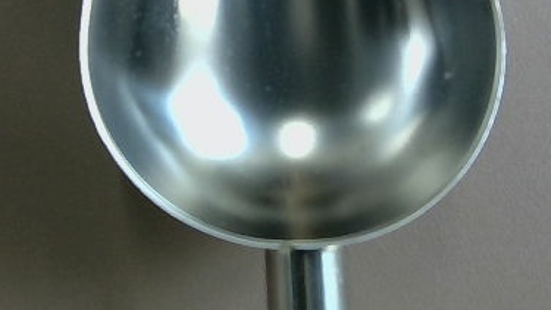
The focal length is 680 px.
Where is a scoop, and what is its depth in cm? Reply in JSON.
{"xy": [294, 38], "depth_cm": 18.5}
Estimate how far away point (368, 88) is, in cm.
18.2
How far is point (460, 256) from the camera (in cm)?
19.9
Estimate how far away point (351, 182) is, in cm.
17.0
